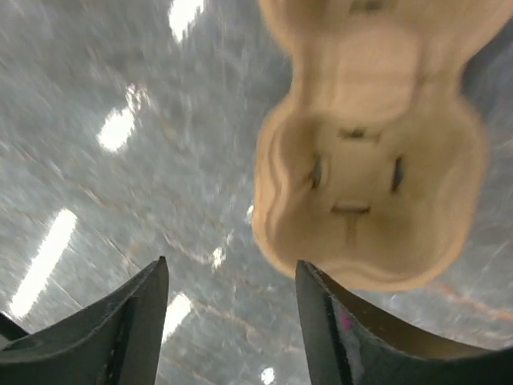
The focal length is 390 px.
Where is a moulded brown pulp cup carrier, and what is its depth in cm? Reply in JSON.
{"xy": [366, 177], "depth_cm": 22.3}
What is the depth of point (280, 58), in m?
0.219
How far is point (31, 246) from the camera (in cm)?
31.3
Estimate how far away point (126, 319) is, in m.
0.094
